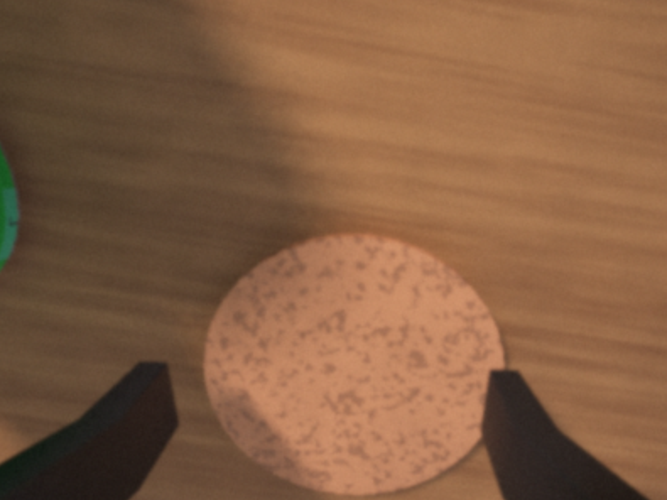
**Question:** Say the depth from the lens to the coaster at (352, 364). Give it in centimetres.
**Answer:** 13.2

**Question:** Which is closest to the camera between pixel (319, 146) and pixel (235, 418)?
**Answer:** pixel (319, 146)

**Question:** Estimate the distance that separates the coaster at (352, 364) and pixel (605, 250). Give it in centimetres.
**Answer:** 8.5

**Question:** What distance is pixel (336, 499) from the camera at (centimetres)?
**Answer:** 15.5

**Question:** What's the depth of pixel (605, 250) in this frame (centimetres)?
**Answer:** 11.8

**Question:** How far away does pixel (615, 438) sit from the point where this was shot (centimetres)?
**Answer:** 13.6

